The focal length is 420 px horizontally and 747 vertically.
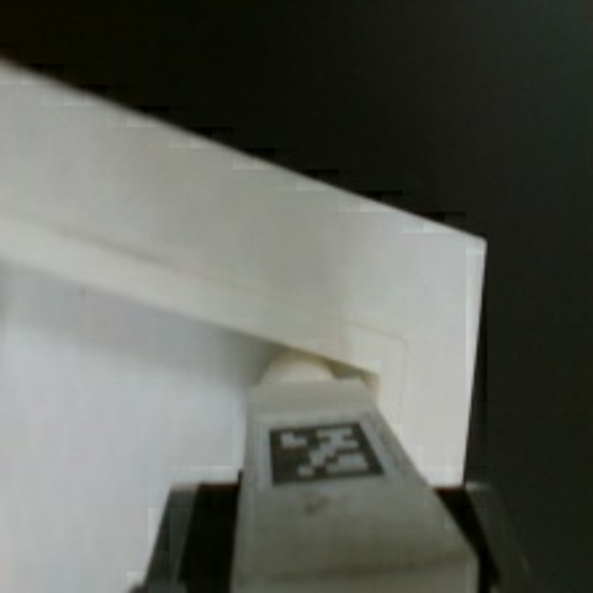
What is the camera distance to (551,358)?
154 mm

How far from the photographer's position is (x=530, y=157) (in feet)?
0.49

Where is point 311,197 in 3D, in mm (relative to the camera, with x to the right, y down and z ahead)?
(3, -15, 116)

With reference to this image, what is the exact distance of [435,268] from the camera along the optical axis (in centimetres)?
12.1

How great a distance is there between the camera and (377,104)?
14.5 centimetres

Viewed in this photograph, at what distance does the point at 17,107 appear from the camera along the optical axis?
0.11 metres

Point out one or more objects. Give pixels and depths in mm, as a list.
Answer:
- socket (329, 361): 123 mm
- white tray (160, 292): 115 mm

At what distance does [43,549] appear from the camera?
142 millimetres

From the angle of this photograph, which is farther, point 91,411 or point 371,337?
point 91,411

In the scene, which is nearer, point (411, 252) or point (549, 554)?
point (411, 252)

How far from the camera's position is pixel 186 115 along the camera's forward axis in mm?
140

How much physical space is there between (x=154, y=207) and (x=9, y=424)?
73mm

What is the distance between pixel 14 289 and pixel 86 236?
0.145ft

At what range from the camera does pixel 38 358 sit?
0.14 meters

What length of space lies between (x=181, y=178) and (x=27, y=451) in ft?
0.26

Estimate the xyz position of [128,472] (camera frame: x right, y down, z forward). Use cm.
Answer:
(-5.9, 3.5, 14.3)

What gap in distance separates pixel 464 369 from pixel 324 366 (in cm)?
4.1
